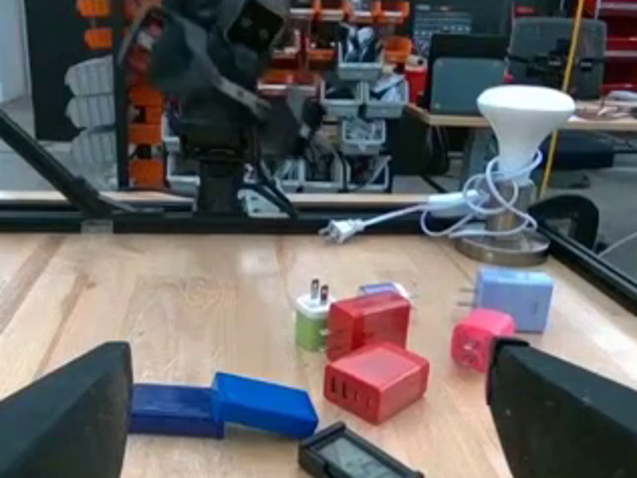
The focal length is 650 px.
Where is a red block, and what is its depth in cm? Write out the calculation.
Pixel: (373, 382)
Edges: (340, 361), (415, 399)
Span in the image = sqrt((415 - 340)^2 + (399 - 361)^2) = 84 px
Real span: about 5.6 cm
Depth = focal length * real span / span in the image = 650 * 5.6 / 84 = 43.3 cm
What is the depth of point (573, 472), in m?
0.08
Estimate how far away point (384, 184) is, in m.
2.45
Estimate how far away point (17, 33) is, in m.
4.90
